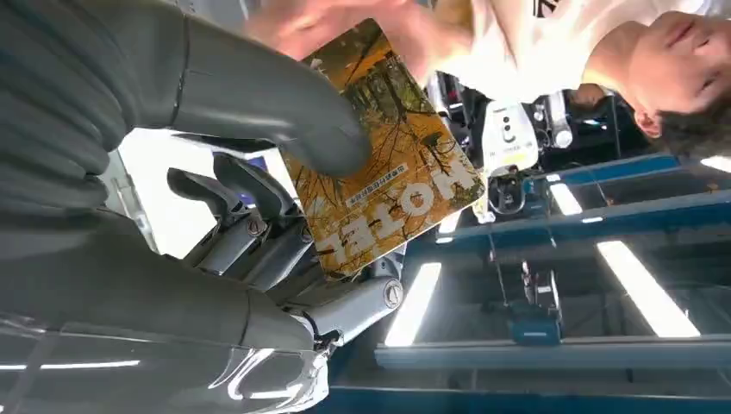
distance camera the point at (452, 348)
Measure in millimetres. 2353 mm
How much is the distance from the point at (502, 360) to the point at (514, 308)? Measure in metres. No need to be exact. 0.39 m
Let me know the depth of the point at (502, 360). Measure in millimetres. 2234 mm
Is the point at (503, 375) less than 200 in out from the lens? yes
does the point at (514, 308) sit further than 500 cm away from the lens no
